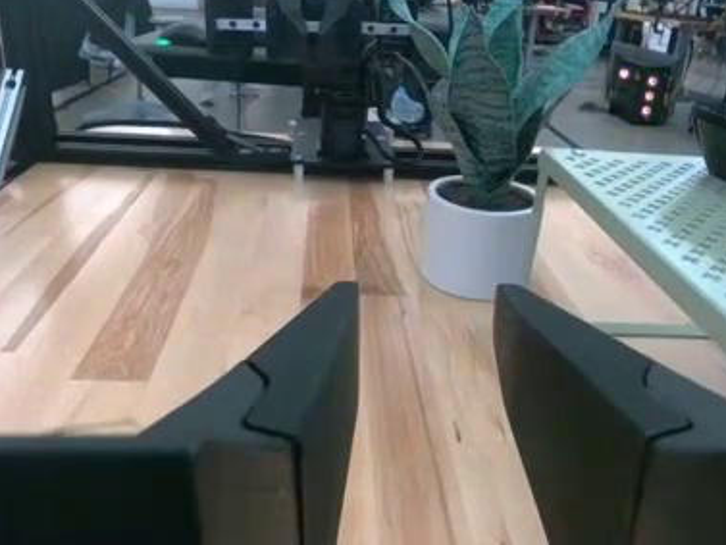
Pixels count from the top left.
the plant left or right of hand: Right.
the plant distance from viewpoint: 43.7 centimetres.
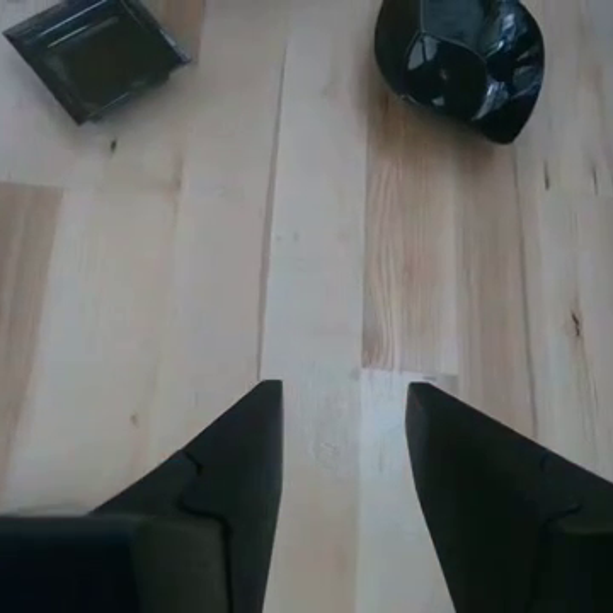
the small square black plate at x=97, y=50 left or right of hand: Left.
the small square black plate distance from viewpoint: 26.4 centimetres.
